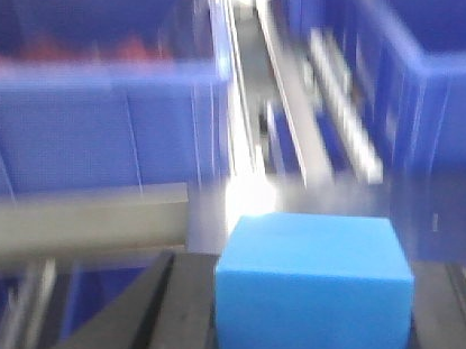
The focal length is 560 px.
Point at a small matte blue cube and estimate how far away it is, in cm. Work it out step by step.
Location: (313, 290)
Endpoints: (217, 323), (408, 334)
Apparent span = sqrt((408 - 217)^2 + (334 - 323)^2) = 191 px
Actual span: about 3.4 cm
Depth = focal length * actual span / apparent span = 560 * 3.4 / 191 = 10.0 cm
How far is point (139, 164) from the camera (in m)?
0.616
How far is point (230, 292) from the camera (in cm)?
9.7
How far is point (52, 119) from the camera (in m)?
0.567
